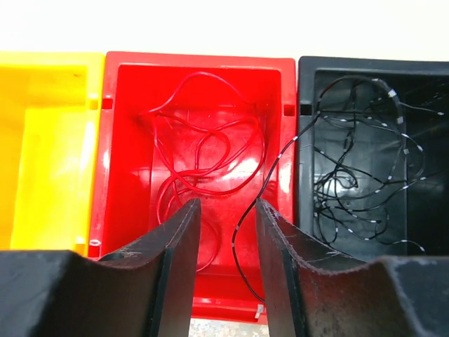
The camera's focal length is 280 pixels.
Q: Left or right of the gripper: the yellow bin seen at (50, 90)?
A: left
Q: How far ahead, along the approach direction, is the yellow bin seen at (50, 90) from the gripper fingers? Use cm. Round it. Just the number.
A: 10
